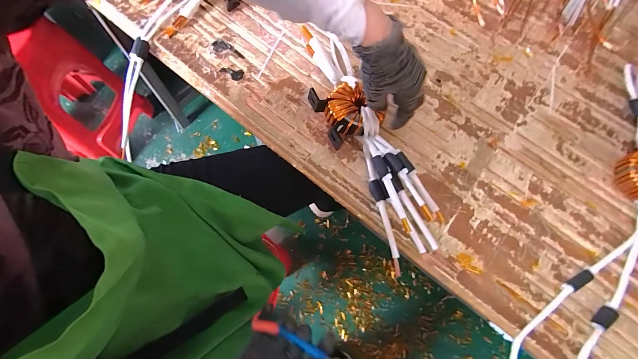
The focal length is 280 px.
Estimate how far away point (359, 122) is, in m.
0.389
